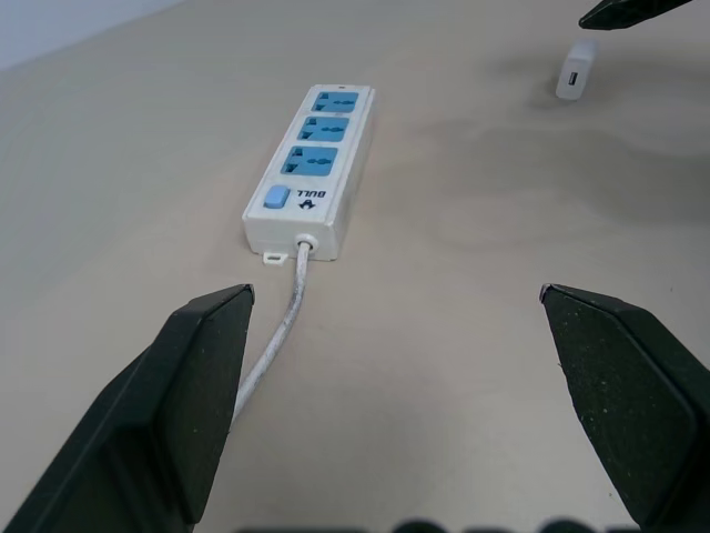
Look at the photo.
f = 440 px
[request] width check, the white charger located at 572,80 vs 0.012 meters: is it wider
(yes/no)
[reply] yes
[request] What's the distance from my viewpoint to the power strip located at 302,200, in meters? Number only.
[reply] 0.269
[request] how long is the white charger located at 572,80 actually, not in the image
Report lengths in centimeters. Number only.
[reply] 5.9
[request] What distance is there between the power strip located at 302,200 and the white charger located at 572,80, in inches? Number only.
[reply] 11.0
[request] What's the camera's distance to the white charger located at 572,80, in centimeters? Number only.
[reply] 38.2
